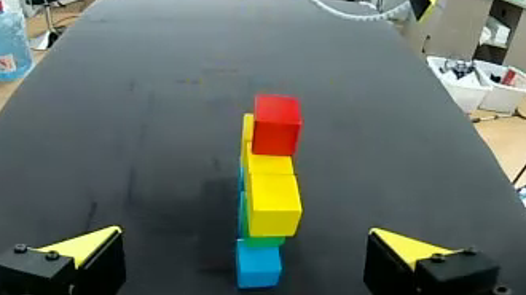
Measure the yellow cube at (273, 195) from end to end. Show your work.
Actual size ≈ 4.0 cm
Edges: (273, 174), (273, 235)
Size in pixels = 235 - 174 = 61 px
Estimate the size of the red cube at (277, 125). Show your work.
Actual size ≈ 4.1 cm
Edges: (276, 155), (279, 96)
Size in pixels = √((279 - 276)² + (155 - 96)²) = 59 px
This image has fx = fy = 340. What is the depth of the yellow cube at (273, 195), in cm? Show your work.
Distance = focal length × actual size / size in pixels = 340 × 4.0 / 61 = 22.3 cm
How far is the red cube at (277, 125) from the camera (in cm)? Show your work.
Distance = focal length × actual size / size in pixels = 340 × 4.1 / 59 = 23.6 cm
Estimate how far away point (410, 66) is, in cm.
55.8
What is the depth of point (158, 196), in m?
0.30
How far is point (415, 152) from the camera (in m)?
0.38
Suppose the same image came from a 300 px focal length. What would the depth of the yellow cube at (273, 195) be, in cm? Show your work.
Distance = focal length × actual size / size in pixels = 300 × 4.0 / 61 = 19.7 cm
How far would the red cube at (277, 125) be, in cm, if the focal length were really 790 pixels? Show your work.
Distance = focal length × actual size / size in pixels = 790 × 4.1 / 59 = 54.9 cm
